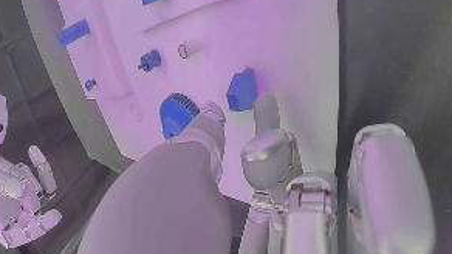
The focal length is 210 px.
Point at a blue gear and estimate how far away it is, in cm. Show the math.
Pixel: (177, 112)
Edges: (162, 126), (188, 99)
Size in the image = √((188 − 162)² + (126 − 99)²) = 37 px
Physical size ≈ 3.7 cm
Distance = focal length × physical size / size in the image = 210 × 3.7 / 37 = 21.0 cm
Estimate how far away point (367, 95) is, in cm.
11.1
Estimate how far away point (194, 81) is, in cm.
18.1
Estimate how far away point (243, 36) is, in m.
0.131
